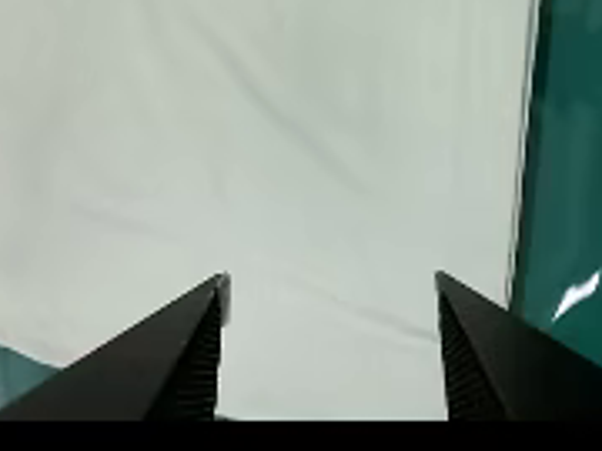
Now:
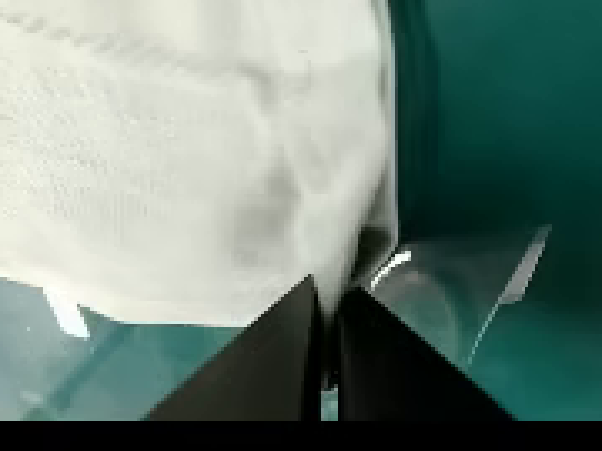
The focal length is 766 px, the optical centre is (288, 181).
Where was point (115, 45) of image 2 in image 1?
[376, 313]
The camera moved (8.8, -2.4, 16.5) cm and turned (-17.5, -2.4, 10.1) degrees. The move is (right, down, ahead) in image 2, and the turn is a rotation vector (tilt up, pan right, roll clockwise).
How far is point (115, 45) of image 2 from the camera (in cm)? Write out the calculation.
Same point in image 1: (376, 313)
Lens distortion: small
Corrected for the turn = (376, 313) rotated by (17.5, 2.4, -10.1) degrees = (410, 58)
Parallax in x = 410 - 115 = 295 px
Pixels from centre = 410 - 288 = 122 px
Depth = (focal length * move right - pixels from centre * move ahead) / parallax = (766 * 8.8 - 122 * 16.5) / 295 = (6740.8 - 2013) / 295 = 4727.8 / 295 = 16.0 cm
